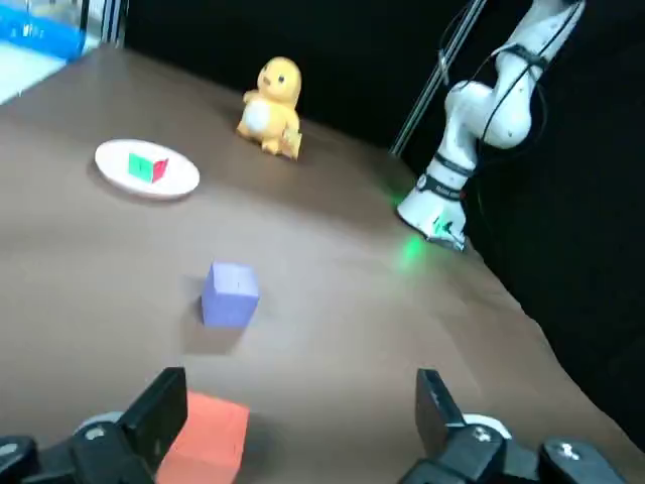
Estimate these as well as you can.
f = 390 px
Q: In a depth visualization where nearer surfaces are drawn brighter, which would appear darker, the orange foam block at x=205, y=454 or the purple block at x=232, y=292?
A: the purple block
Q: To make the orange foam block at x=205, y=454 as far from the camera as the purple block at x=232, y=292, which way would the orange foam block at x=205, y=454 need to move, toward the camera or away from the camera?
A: away from the camera
